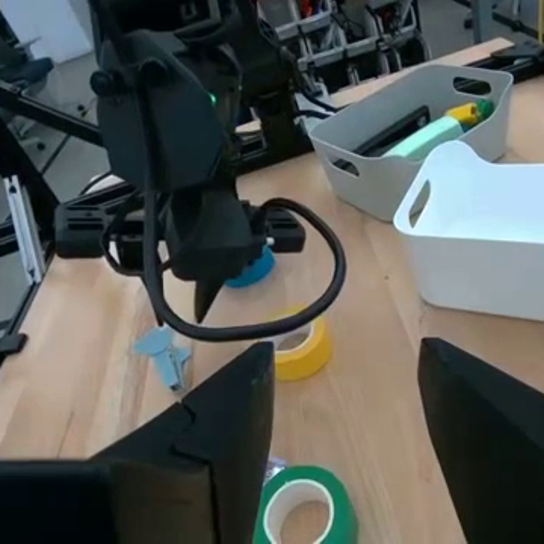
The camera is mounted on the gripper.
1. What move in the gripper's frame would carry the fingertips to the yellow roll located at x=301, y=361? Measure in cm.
It's 0.9cm to the left, 14.1cm down and 23.7cm forward in the gripper's frame.
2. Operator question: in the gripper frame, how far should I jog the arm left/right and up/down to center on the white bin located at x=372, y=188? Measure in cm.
In the gripper frame, pointing the fingers straight at the white bin located at x=372, y=188 calls for a shift of 6.2cm to the right and 3.6cm down.
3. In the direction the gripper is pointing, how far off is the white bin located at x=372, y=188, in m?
Approx. 0.398m.
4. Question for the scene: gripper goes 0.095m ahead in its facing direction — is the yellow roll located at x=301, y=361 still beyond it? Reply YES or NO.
YES
